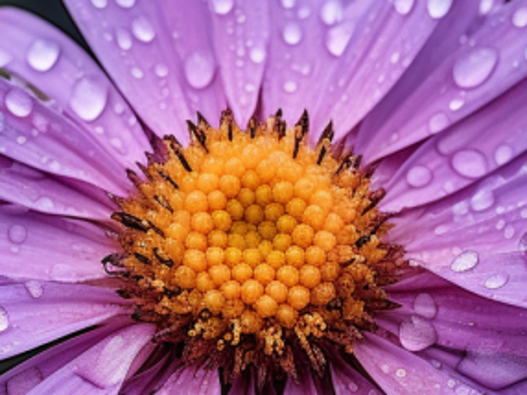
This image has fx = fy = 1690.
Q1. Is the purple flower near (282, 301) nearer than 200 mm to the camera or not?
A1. Yes.

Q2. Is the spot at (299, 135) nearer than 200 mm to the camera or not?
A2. Yes.

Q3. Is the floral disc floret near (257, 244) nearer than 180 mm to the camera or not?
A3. Yes.

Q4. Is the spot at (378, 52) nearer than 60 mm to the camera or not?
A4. No.

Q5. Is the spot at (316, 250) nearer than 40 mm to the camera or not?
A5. No.

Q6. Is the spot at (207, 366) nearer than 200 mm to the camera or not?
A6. Yes.

